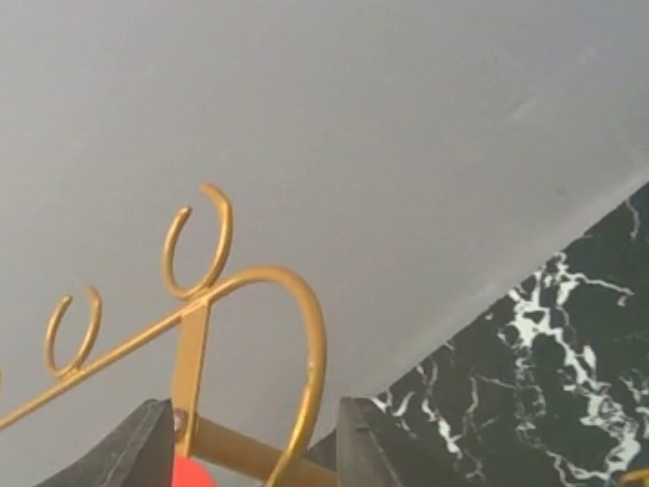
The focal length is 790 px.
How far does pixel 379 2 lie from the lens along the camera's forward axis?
1.405ft

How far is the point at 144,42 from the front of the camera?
41.4cm

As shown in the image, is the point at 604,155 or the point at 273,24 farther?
the point at 604,155

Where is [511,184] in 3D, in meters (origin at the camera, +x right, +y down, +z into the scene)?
(0.120, -0.037, 0.527)

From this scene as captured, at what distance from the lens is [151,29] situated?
411mm

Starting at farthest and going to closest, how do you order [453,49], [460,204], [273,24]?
[460,204], [453,49], [273,24]

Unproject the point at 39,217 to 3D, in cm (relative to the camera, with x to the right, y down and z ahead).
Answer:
(-17.3, -1.6, 46.8)

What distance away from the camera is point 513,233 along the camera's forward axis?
55.6 centimetres

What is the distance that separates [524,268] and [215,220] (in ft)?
0.737

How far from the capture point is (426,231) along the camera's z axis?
0.540 metres

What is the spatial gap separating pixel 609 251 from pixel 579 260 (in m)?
0.022

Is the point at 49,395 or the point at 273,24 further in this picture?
the point at 49,395

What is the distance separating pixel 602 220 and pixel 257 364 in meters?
0.264

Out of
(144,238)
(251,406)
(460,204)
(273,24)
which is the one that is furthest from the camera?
(251,406)

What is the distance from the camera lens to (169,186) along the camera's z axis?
1.553 ft

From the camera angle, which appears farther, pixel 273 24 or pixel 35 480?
pixel 35 480

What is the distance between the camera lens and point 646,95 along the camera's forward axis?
0.501 m

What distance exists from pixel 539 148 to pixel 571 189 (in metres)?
0.046

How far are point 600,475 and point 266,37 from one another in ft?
1.033

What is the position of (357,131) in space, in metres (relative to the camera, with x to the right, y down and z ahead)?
(0.018, -0.065, 0.478)

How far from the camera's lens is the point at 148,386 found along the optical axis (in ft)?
1.904

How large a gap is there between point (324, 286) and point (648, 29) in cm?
25.0

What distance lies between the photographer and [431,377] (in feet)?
1.952
